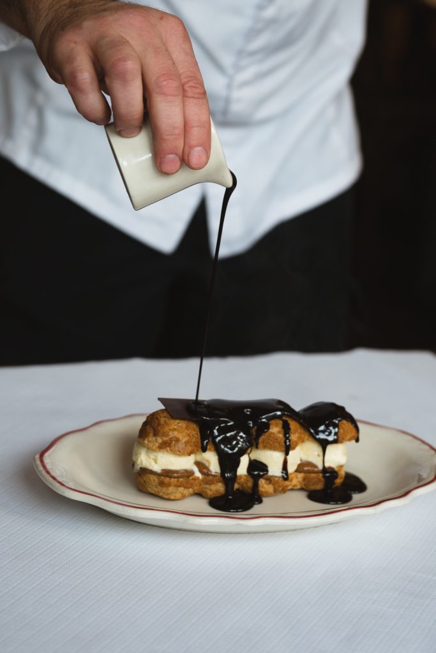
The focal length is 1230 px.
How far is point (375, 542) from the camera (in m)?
0.767
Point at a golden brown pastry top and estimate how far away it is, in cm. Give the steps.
Position in the image: (191, 442)
Endpoints: (140, 434), (355, 434)
Size in the image = 355 − 140 = 215 px
True size ≈ 13.9 cm
Distance from the camera = focal length × true size / size in the image = 1230 × 13.9 / 215 = 79.5 cm
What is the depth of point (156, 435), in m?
0.787
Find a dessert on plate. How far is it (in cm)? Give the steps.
Position in the image: (244, 452)
Endpoints: (135, 452), (356, 440)
Size in the image = √((356 − 135)² + (452 − 440)²) = 221 px
True size ≈ 14.4 cm
Distance from the camera = focal length × true size / size in the image = 1230 × 14.4 / 221 = 80.1 cm
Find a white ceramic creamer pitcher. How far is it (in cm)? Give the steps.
Position in the image: (149, 173)
Endpoints: (116, 162), (230, 175)
Size in the image = √((230 − 116)² + (175 − 162)²) = 115 px
True size ≈ 7.2 cm
Distance from the camera = focal length × true size / size in the image = 1230 × 7.2 / 115 = 77.0 cm
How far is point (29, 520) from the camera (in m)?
0.774
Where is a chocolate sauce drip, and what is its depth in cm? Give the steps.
Position in the image: (213, 276)
Endpoints: (195, 400), (230, 170)
Size in the image = √((230 − 195)² + (400 − 170)²) = 233 px
True size ≈ 15.6 cm
Distance from the camera = focal length × true size / size in the image = 1230 × 15.6 / 233 = 82.4 cm
